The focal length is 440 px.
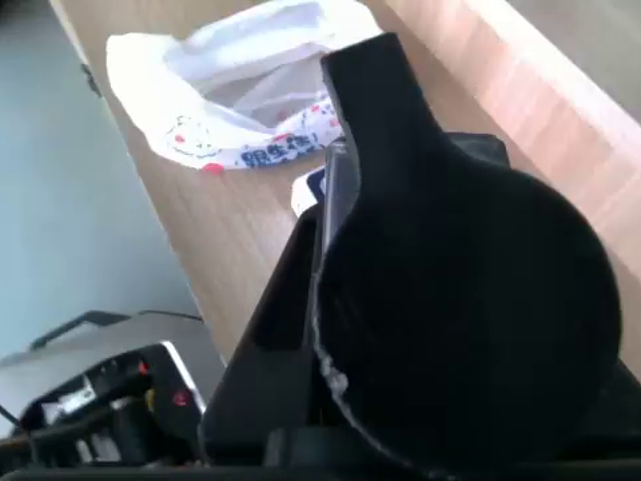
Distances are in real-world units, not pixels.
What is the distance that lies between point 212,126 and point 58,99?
1.334 metres

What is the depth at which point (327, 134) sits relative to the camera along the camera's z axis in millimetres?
539

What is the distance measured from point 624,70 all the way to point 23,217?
1475 millimetres

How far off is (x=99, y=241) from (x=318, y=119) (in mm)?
1005

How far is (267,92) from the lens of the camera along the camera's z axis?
61.7 centimetres

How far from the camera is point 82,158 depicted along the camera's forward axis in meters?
1.430

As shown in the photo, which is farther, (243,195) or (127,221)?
(127,221)

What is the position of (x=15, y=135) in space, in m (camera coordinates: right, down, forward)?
(-0.947, -0.328, 1.452)

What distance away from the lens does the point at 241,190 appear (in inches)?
21.47

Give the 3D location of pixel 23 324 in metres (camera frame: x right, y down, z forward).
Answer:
(-0.753, 0.213, 1.186)

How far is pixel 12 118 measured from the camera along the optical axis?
148.4 centimetres

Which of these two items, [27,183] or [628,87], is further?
[27,183]

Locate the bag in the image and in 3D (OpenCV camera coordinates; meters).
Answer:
[242,80], at (-0.106, -0.222, 0.619)

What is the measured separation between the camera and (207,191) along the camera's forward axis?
1.777ft

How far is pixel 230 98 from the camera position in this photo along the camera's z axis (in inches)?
23.95

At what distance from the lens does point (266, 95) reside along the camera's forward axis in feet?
2.018

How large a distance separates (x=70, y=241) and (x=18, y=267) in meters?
0.139

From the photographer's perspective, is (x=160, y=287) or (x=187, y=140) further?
(x=160, y=287)
